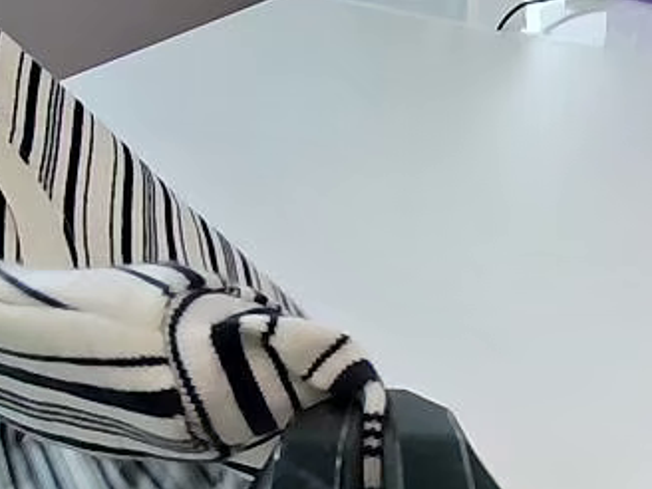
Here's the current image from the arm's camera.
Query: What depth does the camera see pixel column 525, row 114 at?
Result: 50.8 cm
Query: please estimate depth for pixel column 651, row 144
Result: 42.4 cm
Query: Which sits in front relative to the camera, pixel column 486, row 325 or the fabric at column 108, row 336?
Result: the fabric at column 108, row 336
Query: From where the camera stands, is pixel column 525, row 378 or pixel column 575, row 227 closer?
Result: pixel column 525, row 378
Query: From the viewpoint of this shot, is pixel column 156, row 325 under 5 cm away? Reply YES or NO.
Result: NO
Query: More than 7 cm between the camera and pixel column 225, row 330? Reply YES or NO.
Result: YES
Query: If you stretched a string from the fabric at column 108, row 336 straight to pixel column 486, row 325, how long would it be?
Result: 24.7 cm
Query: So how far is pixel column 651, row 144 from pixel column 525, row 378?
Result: 23.9 cm
